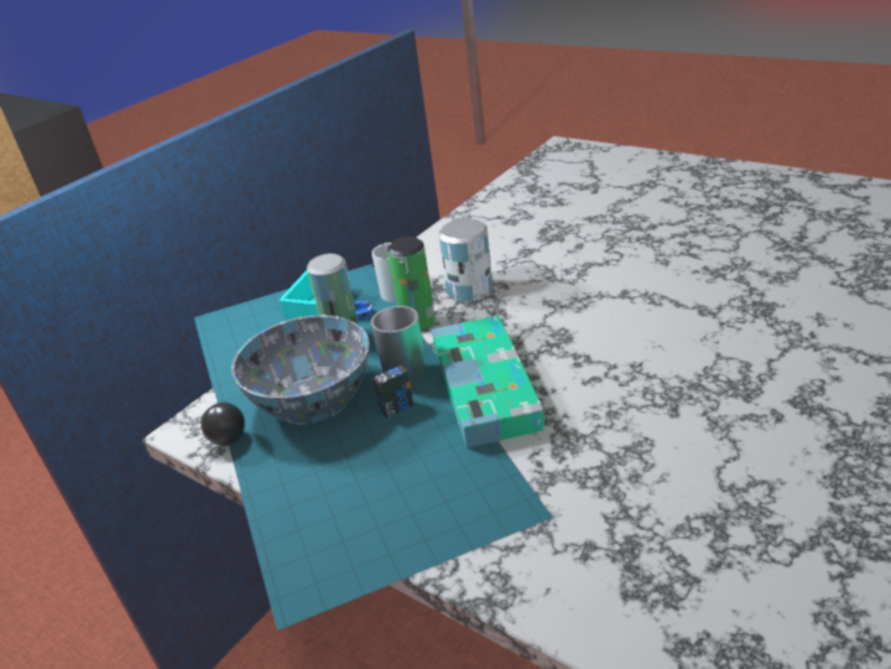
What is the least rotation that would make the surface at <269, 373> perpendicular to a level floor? 32°
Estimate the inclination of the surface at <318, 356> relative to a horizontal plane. 57°
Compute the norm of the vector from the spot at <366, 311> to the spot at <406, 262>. 14.0 cm
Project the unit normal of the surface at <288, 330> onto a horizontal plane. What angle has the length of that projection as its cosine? 13°
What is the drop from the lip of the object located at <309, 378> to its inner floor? 7.4 cm
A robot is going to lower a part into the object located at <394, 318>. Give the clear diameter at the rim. 5.6 cm
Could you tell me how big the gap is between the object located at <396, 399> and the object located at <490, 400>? 4.8 cm
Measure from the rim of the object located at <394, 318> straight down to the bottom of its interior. 9.1 cm
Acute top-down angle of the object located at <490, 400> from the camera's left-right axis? 79°
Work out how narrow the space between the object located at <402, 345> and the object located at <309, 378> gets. 0.9 cm
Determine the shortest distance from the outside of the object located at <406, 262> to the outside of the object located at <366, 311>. 5.2 cm
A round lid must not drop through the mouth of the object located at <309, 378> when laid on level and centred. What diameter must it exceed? 17.2 cm
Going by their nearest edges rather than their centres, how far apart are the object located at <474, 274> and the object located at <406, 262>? 4.7 cm
